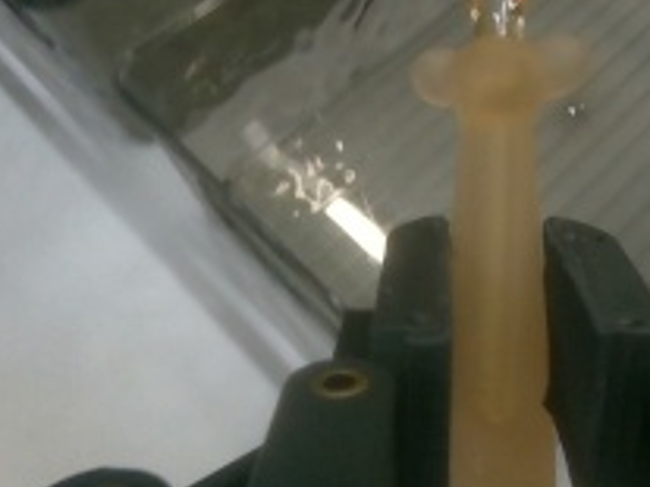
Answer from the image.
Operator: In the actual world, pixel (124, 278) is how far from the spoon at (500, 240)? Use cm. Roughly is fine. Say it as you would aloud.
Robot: twenty centimetres
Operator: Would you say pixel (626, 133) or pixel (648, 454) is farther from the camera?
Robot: pixel (626, 133)
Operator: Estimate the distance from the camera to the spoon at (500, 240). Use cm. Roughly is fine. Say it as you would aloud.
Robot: eight centimetres
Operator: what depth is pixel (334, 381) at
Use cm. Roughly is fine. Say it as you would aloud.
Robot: seven centimetres
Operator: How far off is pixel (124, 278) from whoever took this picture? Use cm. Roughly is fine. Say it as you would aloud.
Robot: twenty-six centimetres
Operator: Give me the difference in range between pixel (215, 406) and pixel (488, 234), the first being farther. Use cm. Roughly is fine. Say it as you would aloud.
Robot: fifteen centimetres
